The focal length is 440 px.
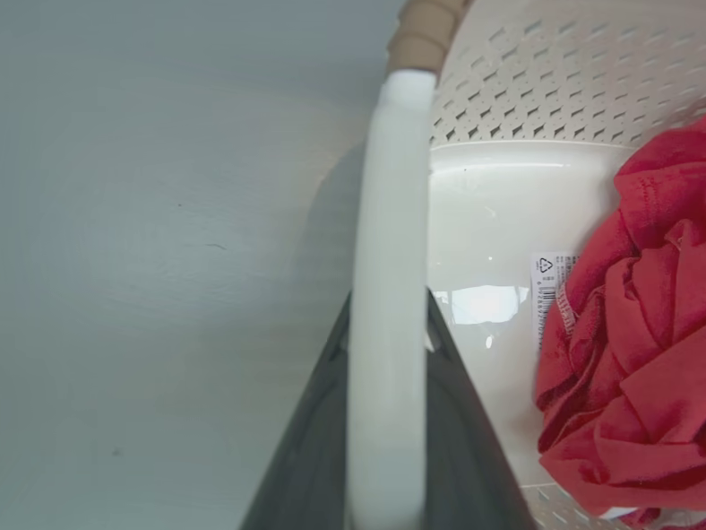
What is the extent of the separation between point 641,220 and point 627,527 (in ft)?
0.464

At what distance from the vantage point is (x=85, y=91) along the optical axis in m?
0.199

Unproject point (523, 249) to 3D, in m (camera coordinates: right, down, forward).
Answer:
(0.086, -0.008, 0.214)

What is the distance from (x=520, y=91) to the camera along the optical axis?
6.81 inches

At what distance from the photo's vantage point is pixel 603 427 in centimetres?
16.7

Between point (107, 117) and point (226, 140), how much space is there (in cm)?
5.1

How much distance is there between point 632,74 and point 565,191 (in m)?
0.065

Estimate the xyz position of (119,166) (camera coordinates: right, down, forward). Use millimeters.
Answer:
(-104, -44, 202)

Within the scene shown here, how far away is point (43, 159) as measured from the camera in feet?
0.644

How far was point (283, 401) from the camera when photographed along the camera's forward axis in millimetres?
216

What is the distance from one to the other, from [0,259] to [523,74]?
9.04 inches

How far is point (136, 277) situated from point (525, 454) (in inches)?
7.91

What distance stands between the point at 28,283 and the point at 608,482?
25.4cm

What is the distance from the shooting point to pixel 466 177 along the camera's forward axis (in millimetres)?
213

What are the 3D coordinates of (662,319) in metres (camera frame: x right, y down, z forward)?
(0.132, 0.023, 0.174)

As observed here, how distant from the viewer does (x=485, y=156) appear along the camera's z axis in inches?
8.35

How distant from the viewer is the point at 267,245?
8.44 inches

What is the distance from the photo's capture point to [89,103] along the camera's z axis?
20.0 centimetres
